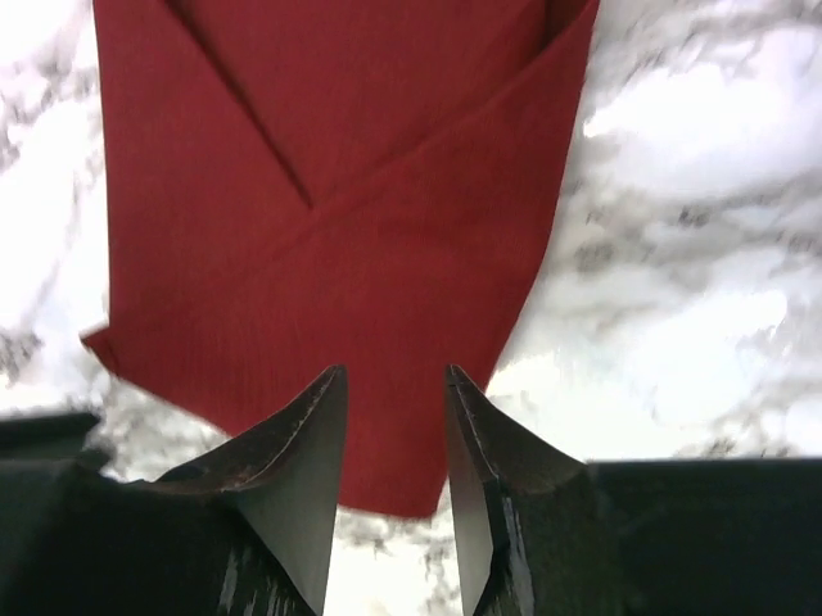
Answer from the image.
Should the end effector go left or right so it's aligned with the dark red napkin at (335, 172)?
Confirmed: left.
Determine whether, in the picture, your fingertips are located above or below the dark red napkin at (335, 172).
In the picture, the fingertips are below the dark red napkin at (335, 172).
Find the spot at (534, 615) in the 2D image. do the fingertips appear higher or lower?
In the 2D image, the fingertips appear higher than the spot at (534, 615).
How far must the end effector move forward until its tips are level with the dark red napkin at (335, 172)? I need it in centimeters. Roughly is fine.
11cm forward.
